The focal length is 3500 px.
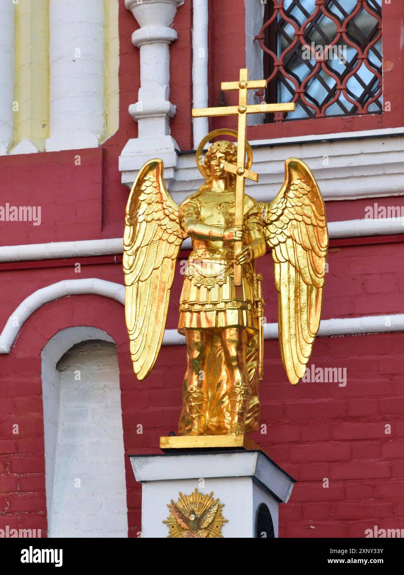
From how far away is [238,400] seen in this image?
18.2 meters

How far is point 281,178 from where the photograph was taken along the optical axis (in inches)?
813

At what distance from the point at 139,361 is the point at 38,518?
6.54ft

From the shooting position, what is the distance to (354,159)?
803 inches

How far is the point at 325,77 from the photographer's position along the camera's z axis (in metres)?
21.7

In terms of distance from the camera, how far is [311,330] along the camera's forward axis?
18656 millimetres

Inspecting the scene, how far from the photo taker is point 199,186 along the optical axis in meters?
20.8

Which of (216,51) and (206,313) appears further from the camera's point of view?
(216,51)

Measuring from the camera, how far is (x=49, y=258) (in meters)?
21.1

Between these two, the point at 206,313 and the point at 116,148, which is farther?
the point at 116,148

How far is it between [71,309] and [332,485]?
2.21 meters

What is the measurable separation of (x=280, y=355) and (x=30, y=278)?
6.02ft

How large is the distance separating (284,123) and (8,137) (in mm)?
1845

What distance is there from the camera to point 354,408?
65.2 feet

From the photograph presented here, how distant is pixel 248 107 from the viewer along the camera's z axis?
1855 cm

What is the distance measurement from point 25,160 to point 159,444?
2.57 m

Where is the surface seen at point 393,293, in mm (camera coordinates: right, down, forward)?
(1104, 37, 20109)

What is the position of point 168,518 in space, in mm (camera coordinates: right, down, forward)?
(-168, 1155, 17516)

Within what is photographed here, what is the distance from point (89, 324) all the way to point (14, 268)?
26.7 inches
